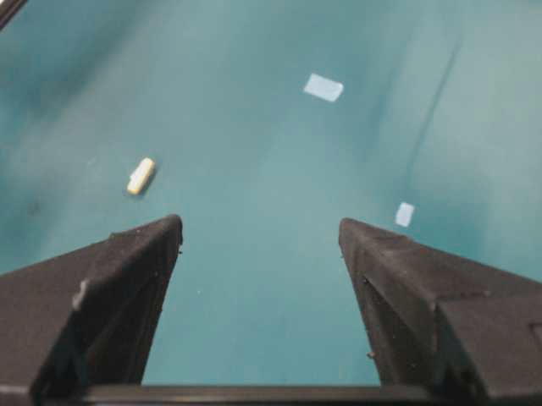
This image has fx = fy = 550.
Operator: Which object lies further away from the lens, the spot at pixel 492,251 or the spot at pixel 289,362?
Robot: That would be the spot at pixel 492,251.
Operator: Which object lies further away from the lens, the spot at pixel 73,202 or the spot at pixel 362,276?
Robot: That would be the spot at pixel 73,202.
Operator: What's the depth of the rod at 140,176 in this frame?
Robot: I'd estimate 0.360m.
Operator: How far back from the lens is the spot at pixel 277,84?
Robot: The camera is 0.419m from the spot at pixel 277,84.
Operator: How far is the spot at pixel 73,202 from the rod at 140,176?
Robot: Around 0.045m.
